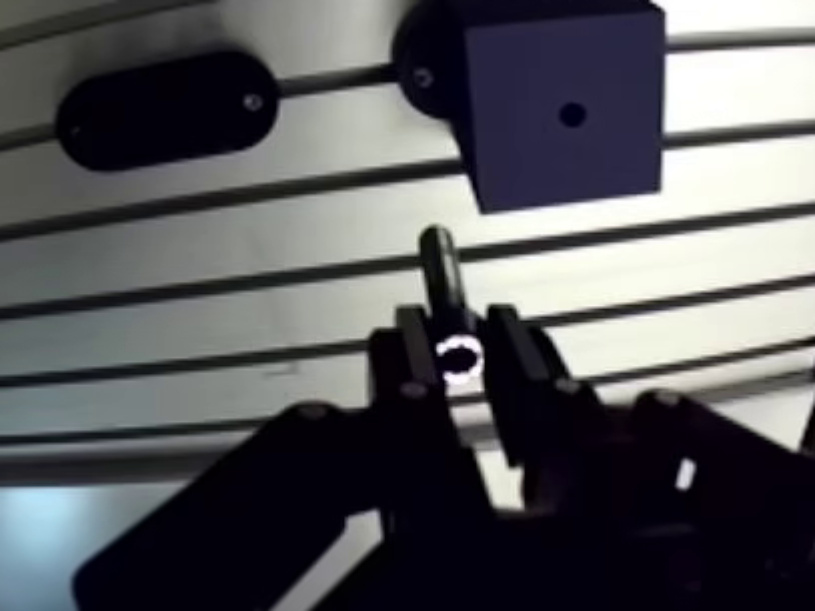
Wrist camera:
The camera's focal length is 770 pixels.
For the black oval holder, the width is 0.05 m.
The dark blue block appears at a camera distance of 0.26 m.
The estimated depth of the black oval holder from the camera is 0.33 m.
